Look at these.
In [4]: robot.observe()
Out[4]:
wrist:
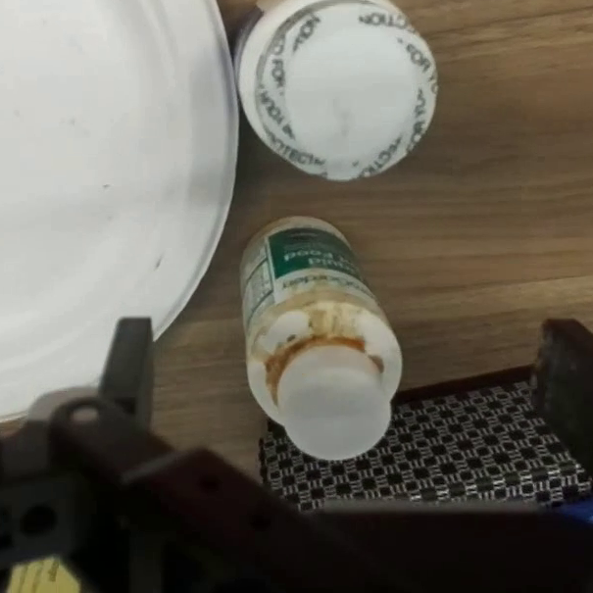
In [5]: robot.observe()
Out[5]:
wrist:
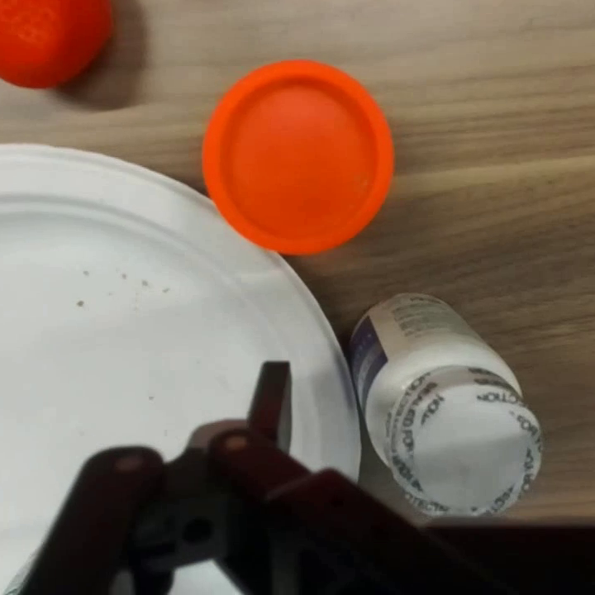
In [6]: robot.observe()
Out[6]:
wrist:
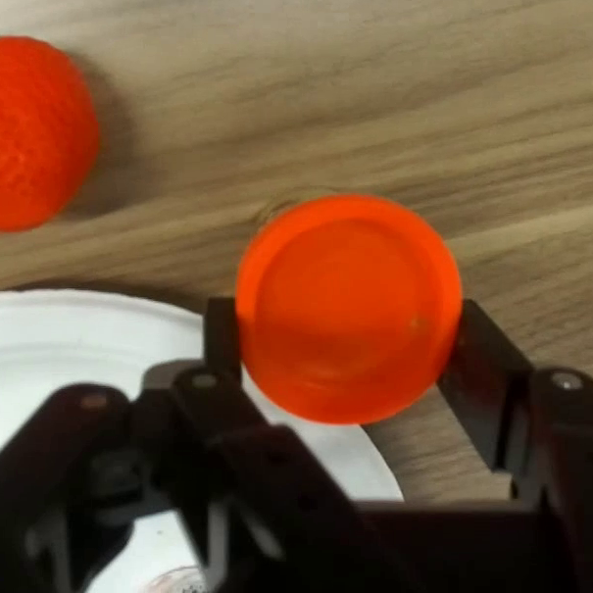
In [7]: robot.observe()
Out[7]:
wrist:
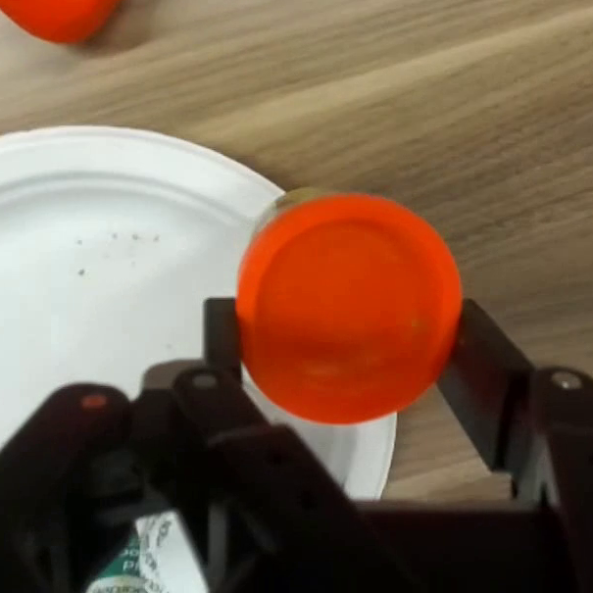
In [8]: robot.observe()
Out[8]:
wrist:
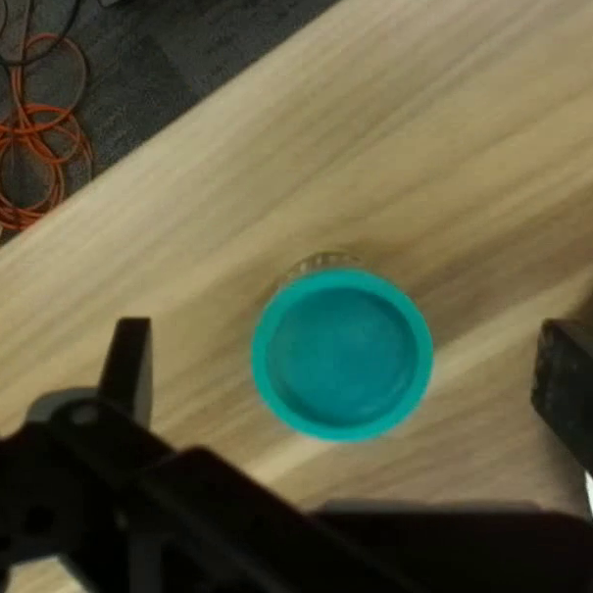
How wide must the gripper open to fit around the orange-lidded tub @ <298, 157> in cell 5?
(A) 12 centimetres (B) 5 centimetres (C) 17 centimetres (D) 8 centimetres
B
